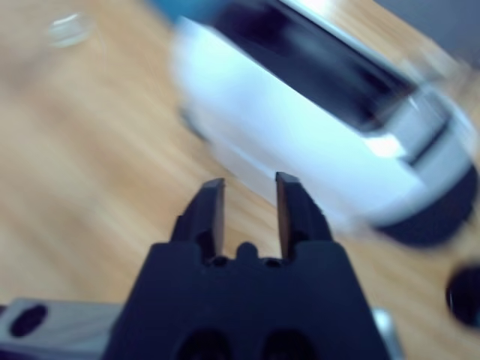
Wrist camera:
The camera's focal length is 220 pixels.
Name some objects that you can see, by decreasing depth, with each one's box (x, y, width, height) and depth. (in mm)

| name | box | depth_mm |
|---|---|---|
| clear glass object | [0, 0, 94, 96] | 387 |
| black round object | [446, 262, 34, 67] | 317 |

